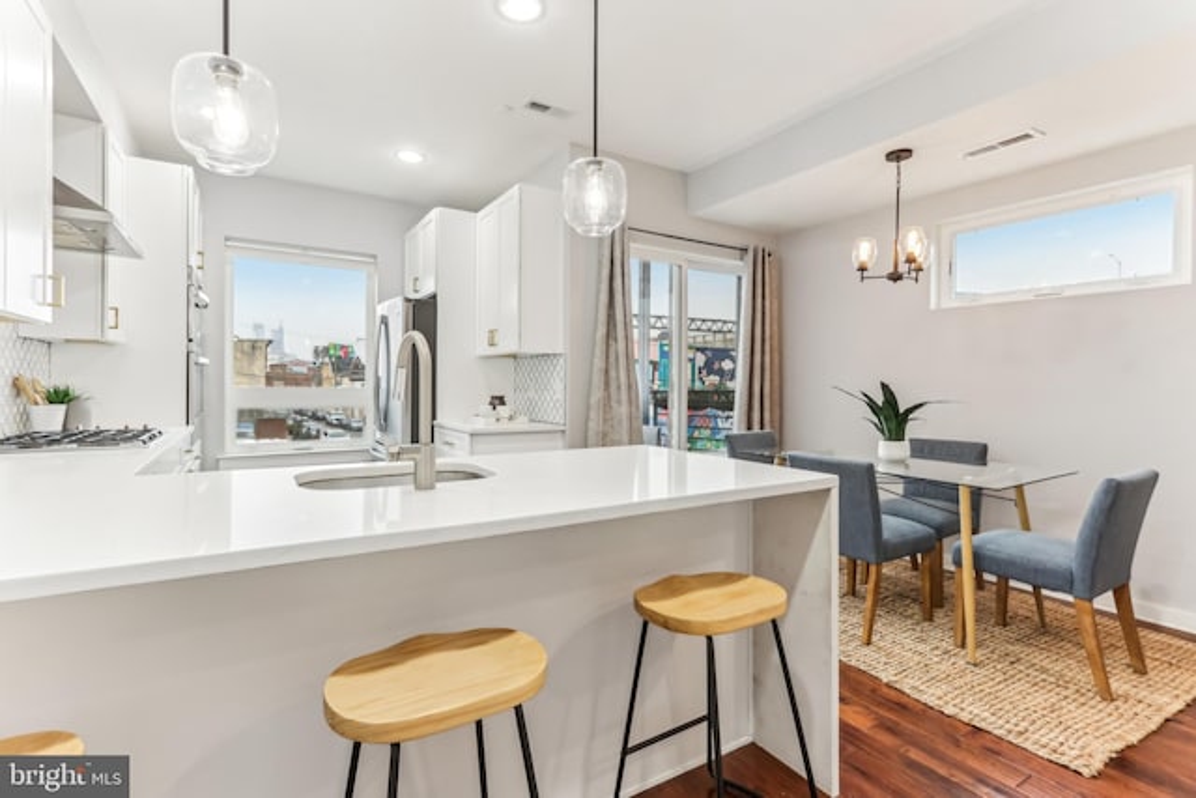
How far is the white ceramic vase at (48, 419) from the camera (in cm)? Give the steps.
Edge pixels: (28, 415), (67, 415)
Actual size ~ 17.6 cm
Size in pixels = 67 - 28 = 39 px
Focal length ~ 590 px
Depth = focal length * actual size / size in pixels = 590 * 17.6 / 39 = 266.3 cm
